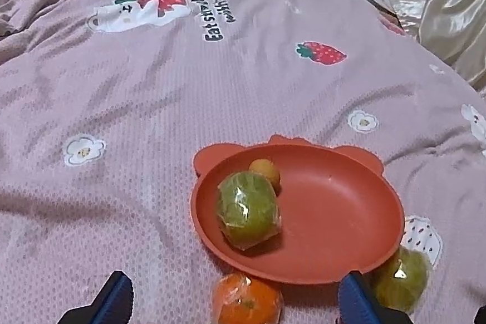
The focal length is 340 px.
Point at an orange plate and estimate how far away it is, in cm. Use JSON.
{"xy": [340, 212], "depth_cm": 26.7}
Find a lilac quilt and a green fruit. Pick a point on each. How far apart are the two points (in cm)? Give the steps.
Lilac quilt: at (74, 94), depth ~ 29.2 cm
Green fruit: at (248, 215), depth ~ 22.1 cm
Difference in the image plane ~ 19.4 cm
Depth difference = 29.2 - 22.1 = 7.1 cm
Distance = sqrt(difference in the image plane**2 + depth difference**2) = sqrt(19.4**2 + 7.1**2) = 20.7 cm
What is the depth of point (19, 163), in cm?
23.6
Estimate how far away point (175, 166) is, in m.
0.274
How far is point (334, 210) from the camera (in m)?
0.269
